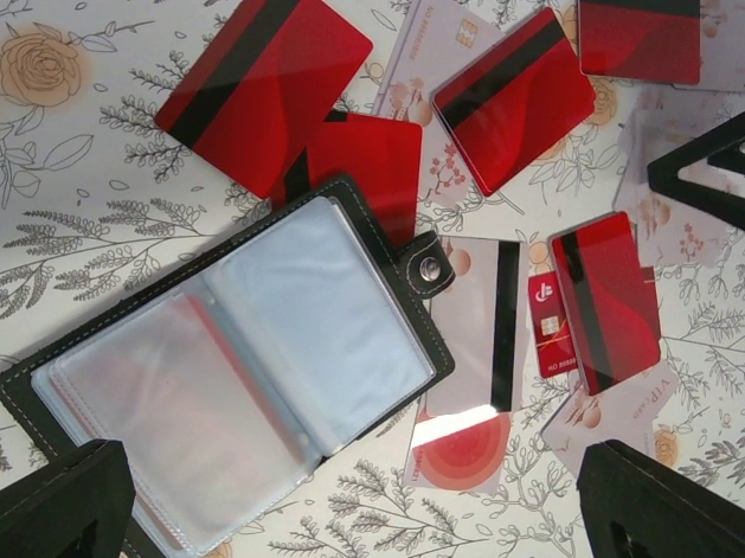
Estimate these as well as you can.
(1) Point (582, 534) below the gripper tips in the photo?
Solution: Yes.
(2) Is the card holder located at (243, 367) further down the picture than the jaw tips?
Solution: No.
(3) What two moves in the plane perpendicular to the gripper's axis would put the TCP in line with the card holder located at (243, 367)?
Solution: Left by 0.044 m, down by 0.044 m.
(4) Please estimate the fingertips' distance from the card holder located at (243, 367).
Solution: Roughly 0.114 m.
